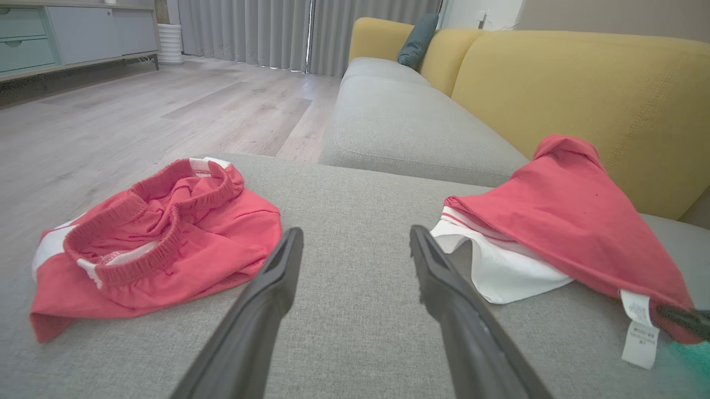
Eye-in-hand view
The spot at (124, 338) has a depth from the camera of 7in.
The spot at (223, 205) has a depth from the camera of 11in.
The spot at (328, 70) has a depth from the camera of 137in.
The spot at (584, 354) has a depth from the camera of 8in.
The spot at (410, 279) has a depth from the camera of 10in.
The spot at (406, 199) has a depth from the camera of 15in.
